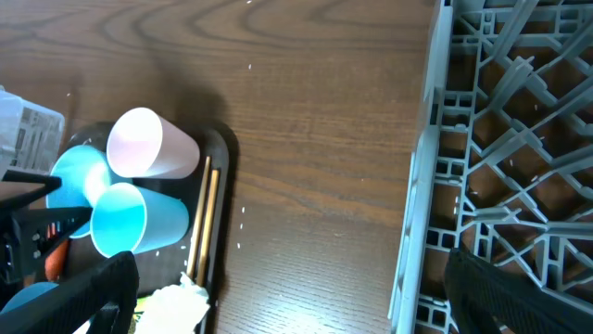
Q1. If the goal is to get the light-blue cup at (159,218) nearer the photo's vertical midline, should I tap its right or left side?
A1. left

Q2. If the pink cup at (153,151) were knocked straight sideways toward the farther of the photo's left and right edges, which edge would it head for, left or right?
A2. right

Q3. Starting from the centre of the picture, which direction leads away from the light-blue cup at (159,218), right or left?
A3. right

